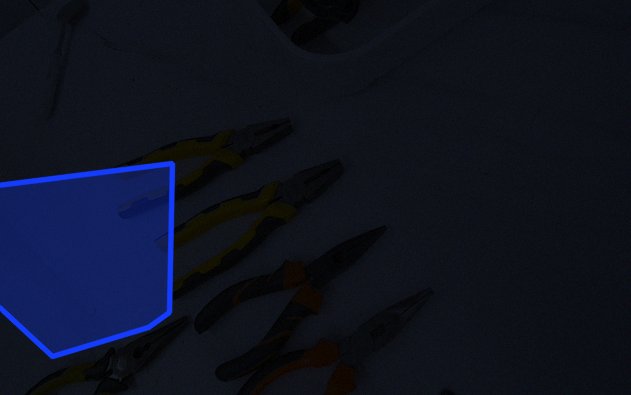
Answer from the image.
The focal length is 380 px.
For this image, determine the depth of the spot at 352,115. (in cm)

35.6

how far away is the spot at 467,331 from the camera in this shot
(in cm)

28.3

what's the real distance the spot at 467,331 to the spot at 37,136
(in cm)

46.4

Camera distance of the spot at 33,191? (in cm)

37.1

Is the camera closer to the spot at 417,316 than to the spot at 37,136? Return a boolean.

True

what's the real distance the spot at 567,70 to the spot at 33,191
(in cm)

51.1

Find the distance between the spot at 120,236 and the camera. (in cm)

34.0

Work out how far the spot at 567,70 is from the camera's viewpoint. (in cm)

34.7

